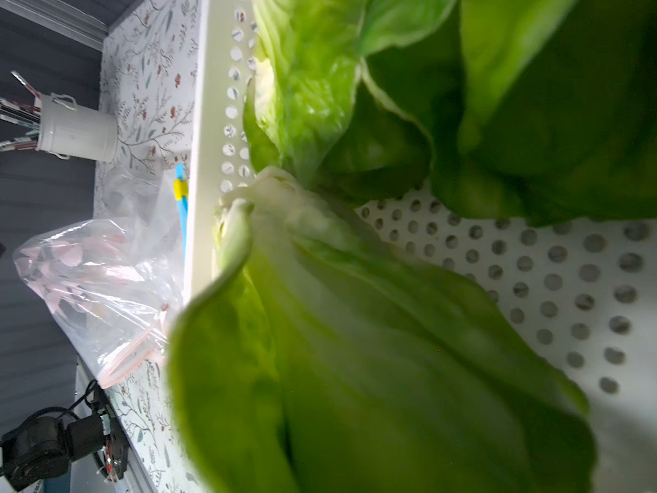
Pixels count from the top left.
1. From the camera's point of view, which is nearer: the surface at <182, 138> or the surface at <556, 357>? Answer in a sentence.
Between the surface at <182, 138> and the surface at <556, 357>, the one more in the foreground is the surface at <556, 357>.
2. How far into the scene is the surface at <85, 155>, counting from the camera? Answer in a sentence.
From the lens, the surface at <85, 155> is about 18.6 inches away.
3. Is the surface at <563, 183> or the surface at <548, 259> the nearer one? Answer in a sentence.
Measured from the camera, the closer of the surface at <563, 183> and the surface at <548, 259> is the surface at <563, 183>.
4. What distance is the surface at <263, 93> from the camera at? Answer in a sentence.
The z-distance from the camera to the surface at <263, 93> is 6.6 inches.
